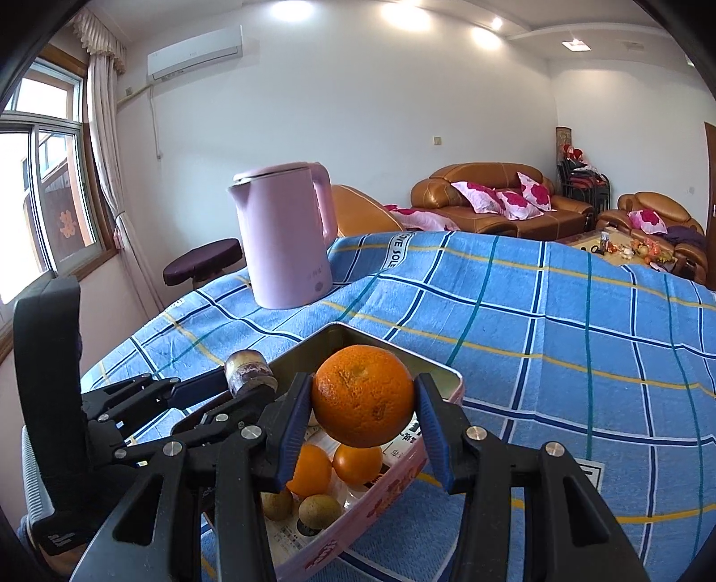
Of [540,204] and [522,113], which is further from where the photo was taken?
[522,113]

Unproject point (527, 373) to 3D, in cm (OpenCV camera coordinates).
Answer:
(16.2, 6.3, 22.7)

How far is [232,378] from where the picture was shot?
6.37 inches

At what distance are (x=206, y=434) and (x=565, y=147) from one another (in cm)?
446.1

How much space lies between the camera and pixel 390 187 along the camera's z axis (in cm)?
234.7

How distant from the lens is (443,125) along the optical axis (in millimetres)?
2228

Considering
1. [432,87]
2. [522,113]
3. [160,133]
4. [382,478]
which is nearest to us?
[382,478]

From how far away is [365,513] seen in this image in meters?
0.127

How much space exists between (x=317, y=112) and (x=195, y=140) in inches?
39.85

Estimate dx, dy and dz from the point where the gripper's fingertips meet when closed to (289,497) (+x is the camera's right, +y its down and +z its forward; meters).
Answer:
(-0.050, 0.091, 0.020)

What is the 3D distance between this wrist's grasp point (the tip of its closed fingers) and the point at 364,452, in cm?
7.0

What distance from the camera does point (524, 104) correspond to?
2364 millimetres

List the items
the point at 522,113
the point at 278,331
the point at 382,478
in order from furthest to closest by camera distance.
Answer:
the point at 522,113 → the point at 278,331 → the point at 382,478

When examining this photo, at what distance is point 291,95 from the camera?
5.509 feet

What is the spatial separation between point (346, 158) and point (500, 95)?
221.4 cm

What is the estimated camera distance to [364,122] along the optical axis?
1997 mm

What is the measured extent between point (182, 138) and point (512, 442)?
2456 mm

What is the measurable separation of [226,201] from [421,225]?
1.517m

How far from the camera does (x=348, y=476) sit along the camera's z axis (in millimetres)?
158

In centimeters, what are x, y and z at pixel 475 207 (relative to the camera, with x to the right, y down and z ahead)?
(90.6, -79.6, 194.5)

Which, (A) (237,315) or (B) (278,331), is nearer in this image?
(B) (278,331)

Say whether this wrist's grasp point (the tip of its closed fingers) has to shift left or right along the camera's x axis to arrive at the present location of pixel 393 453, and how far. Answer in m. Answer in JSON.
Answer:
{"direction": "right", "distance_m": 0.023}

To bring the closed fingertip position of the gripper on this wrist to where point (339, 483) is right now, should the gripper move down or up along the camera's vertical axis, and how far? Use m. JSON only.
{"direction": "down", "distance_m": 0.091}

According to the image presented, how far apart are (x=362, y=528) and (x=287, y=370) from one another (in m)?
0.158

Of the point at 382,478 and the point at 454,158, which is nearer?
the point at 382,478

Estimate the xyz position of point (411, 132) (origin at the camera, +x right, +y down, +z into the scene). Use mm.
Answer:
(477, -1653, 2170)

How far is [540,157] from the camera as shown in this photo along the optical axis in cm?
275.8
